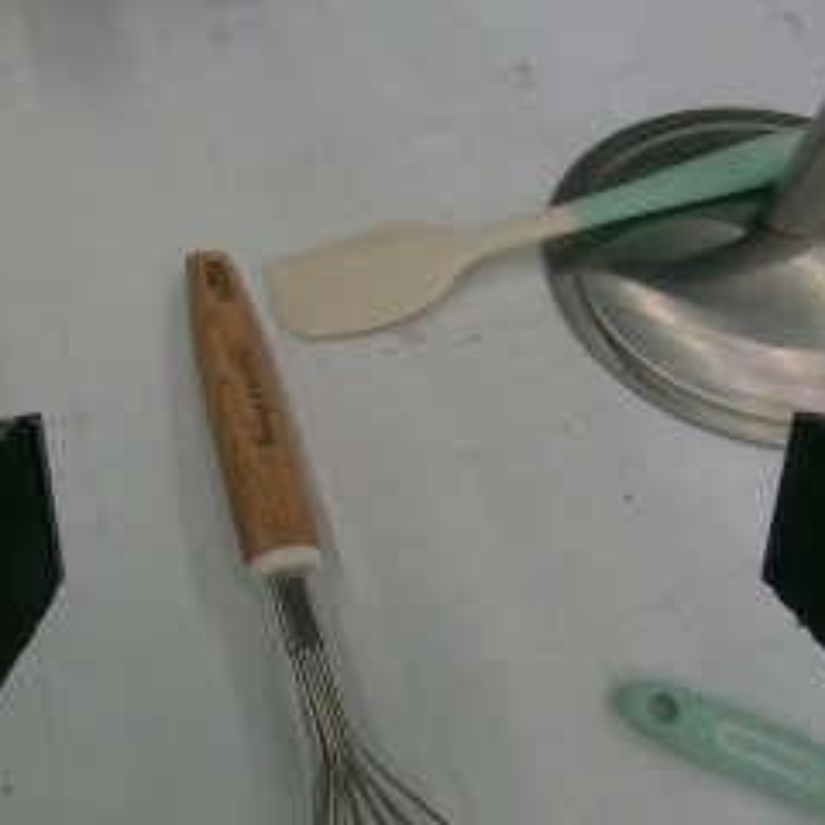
Query: To hide the handle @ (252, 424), which half of the photo should you cover, the left or right?
A: right
B: left
Result: B
Query: If the handle were pushed sideways toward the image's nearest edge, would it go right or left?
A: left
B: right
Result: A
Query: In which direction, right or left, would the whisk travel across the frame if it were taken away from the middle?
A: right
B: left
Result: B
